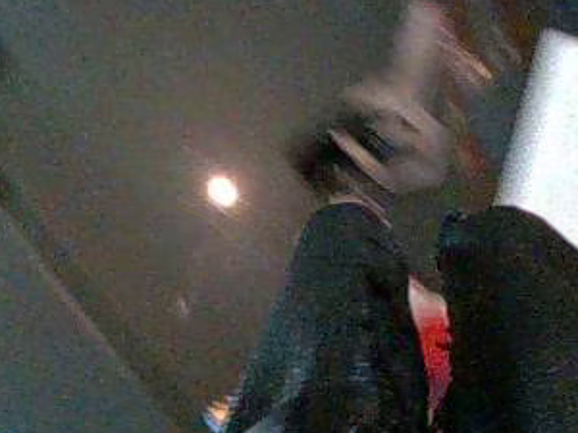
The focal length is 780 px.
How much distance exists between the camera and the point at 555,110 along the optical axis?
154 mm

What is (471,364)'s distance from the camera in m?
0.07

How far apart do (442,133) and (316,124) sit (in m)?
0.03

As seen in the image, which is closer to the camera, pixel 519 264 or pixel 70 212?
pixel 519 264

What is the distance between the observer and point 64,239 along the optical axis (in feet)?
0.55

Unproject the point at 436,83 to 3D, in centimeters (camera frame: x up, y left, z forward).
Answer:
(2.9, -3.2, 16.7)

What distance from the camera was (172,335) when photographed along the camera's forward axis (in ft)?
0.53

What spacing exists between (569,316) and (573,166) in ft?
0.29

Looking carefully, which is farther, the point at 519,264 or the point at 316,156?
the point at 316,156

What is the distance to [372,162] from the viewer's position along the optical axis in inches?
6.41

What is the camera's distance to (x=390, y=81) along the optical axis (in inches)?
6.63

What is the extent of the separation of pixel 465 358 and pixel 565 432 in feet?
0.04

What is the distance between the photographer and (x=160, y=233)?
167 mm

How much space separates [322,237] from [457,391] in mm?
22

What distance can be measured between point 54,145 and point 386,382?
12.7cm

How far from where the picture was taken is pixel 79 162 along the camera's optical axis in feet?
0.56

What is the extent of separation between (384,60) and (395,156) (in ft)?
0.08

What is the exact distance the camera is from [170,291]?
16.3 centimetres

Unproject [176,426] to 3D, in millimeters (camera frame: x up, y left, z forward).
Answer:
(-41, 22, 157)

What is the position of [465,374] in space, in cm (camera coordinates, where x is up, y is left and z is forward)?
(-1.4, -1.6, 7.0)
